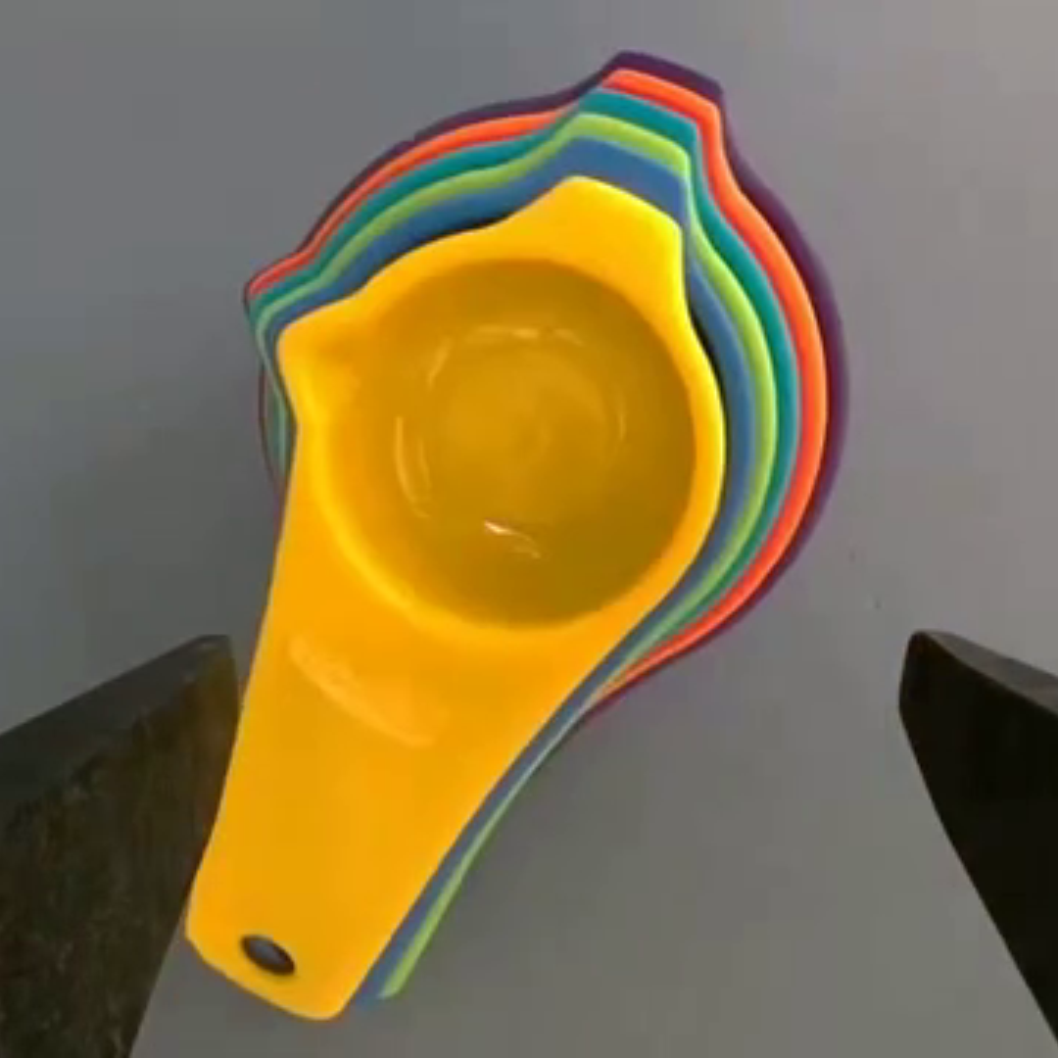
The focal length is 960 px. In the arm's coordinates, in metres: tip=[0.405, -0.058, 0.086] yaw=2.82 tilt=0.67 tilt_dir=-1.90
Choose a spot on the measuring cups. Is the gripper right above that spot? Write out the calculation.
Measuring cups: pixel (524, 483)
Spot straight below the gripper: (597, 699)
Gap right in the picture ≈ -0.009 m
Gap up in the picture ≈ 0.026 m
Picture right, in the arm's axes = (cos(yaw), sin(yaw)) = (cos(2.82), sin(2.82)) = (-0.949, 0.316)
Picture up, in the arm's axes = (-sin(yaw), cos(yaw)) = (-0.316, -0.949)
Move = gap right · picture right + gap up · picture up = -0.009 · (-0.949, 0.316) + 0.026 · (-0.316, -0.949) = (0.000, -0.028) m
Goal = tip + move = (0.405, -0.058) + (0.000, -0.028) = (0.405, -0.086) m
Distance to move = √(0.000² + (-0.028)²) = 0.028 m
Lined up (within 0.02 m)? 0.028 ≥ 0.02, so no
